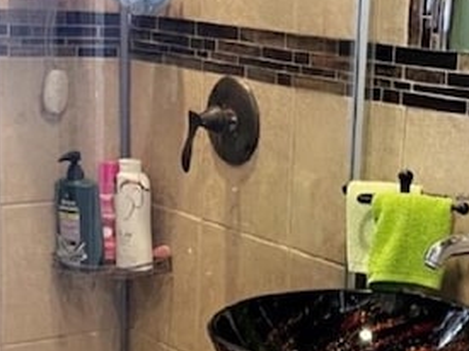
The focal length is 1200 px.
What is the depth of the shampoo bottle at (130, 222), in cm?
243.0
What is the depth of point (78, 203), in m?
2.402
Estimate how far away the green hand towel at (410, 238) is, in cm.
198.2
